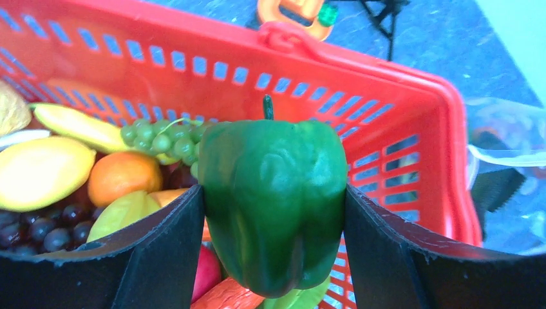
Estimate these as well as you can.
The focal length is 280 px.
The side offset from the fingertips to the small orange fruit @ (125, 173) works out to 15.4 cm to the left.
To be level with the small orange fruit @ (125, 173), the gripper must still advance 8.8 cm.
